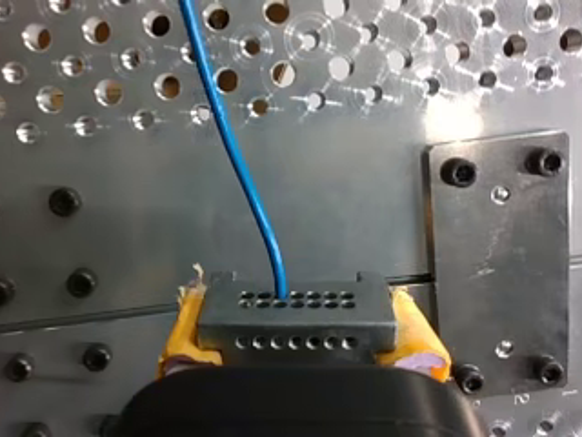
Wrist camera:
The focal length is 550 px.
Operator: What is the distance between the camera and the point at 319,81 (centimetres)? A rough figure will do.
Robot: 19 cm
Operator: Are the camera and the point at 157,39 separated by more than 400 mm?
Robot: no
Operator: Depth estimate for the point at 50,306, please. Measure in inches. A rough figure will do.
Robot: 8 in
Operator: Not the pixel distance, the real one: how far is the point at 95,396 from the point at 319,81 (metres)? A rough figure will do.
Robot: 0.15 m
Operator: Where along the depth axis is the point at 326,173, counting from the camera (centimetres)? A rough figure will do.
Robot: 20 cm
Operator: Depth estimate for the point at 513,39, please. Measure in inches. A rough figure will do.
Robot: 8 in
